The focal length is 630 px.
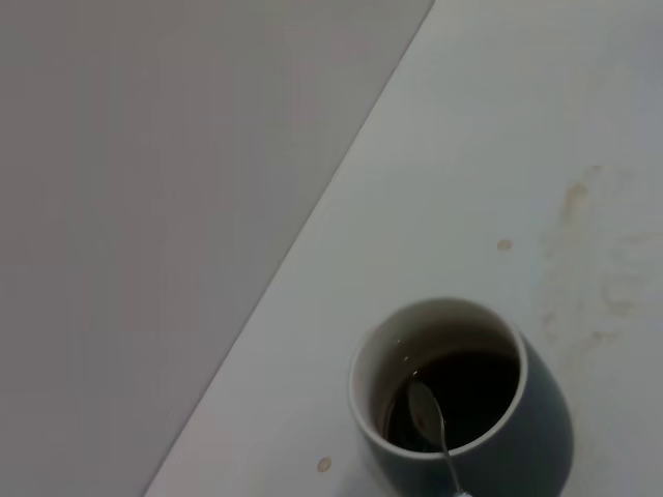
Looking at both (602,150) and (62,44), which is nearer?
(62,44)

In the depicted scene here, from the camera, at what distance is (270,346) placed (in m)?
0.45

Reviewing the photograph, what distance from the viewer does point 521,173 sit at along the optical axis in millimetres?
444

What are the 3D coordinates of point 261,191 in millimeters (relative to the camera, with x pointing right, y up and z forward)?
(-47, 45, 472)

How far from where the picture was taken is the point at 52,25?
0.32 m

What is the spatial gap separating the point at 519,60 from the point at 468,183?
13.9 cm

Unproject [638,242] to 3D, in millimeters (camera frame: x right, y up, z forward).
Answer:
(181, 5, 368)

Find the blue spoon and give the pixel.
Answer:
(430,426)

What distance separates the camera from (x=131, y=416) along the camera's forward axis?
396 millimetres

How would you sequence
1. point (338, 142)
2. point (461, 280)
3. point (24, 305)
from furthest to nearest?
point (338, 142) → point (461, 280) → point (24, 305)

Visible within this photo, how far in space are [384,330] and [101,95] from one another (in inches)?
7.94

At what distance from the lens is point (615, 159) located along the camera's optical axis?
415 millimetres

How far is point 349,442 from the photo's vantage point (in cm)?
37.5

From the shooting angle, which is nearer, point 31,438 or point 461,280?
point 31,438

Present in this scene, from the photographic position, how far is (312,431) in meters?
0.39

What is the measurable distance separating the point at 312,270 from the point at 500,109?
0.642 feet

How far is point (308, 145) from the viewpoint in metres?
0.51

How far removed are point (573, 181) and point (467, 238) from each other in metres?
0.08
